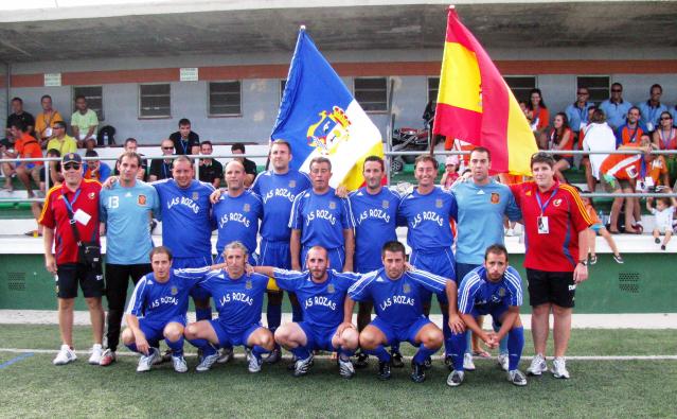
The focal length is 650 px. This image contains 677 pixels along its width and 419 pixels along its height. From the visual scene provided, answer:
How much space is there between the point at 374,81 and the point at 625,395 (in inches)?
381

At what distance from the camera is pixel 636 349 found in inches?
248

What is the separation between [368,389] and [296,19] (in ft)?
25.5

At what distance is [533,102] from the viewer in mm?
11656

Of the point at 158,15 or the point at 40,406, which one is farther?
the point at 158,15

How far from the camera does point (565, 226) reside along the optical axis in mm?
5328

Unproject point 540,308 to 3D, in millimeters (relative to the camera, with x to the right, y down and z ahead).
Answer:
(1695, 825, 5445)

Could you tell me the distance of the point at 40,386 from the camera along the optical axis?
5117 millimetres

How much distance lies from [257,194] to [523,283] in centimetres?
415

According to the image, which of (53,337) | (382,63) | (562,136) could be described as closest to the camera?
(53,337)

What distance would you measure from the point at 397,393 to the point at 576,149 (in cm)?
754

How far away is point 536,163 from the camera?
532cm

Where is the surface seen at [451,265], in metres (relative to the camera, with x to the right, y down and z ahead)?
(0.98, 0.48, 5.60)

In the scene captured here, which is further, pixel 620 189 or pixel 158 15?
pixel 158 15

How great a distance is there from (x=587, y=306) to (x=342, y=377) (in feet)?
14.5

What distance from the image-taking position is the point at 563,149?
10.5m

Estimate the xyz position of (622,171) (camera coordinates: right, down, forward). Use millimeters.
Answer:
(3893, -523, 8914)

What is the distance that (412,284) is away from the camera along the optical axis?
530 centimetres

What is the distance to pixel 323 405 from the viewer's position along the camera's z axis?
4.58 meters

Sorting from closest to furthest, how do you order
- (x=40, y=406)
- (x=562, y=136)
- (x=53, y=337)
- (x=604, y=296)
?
(x=40, y=406)
(x=53, y=337)
(x=604, y=296)
(x=562, y=136)

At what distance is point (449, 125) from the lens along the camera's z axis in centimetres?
613

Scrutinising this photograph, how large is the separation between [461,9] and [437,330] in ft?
23.1

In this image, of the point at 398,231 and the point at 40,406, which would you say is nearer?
the point at 40,406
